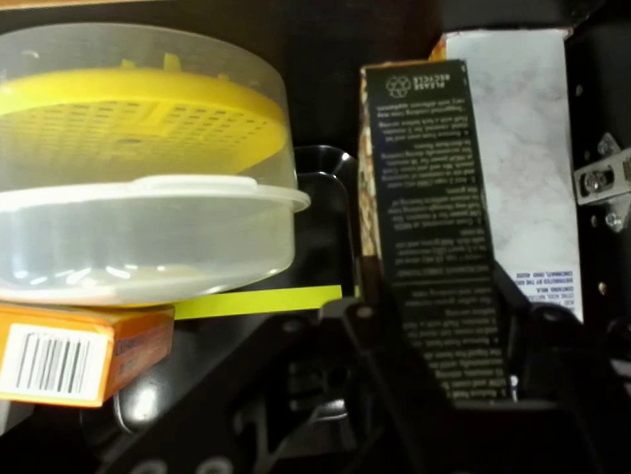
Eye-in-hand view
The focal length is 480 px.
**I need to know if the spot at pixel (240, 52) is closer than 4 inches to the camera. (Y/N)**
N

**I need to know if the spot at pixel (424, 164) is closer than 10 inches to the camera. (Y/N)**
Y

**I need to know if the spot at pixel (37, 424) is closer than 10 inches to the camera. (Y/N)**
N

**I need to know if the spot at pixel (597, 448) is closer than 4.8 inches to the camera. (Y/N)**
Y

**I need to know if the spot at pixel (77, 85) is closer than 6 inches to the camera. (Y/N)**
N

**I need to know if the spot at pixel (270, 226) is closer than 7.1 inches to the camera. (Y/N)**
N

